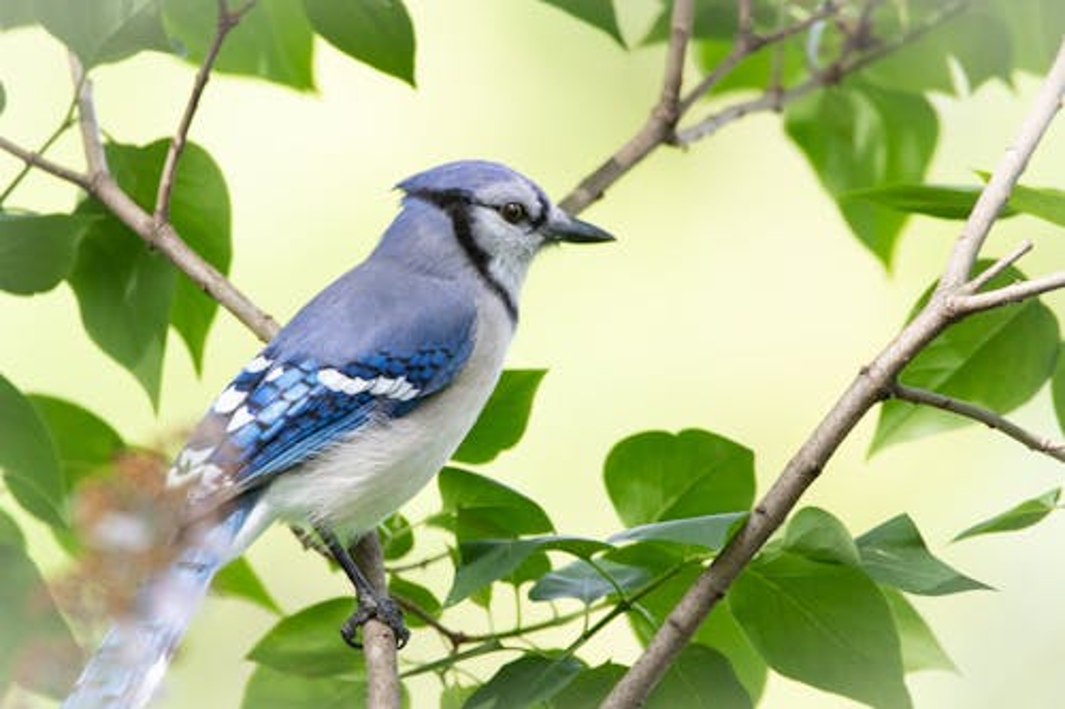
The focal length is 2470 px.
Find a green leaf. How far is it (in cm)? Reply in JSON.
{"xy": [145, 275], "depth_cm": 77.6}
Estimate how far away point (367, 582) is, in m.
0.787
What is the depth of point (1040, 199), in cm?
67.4
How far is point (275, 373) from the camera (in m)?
0.816
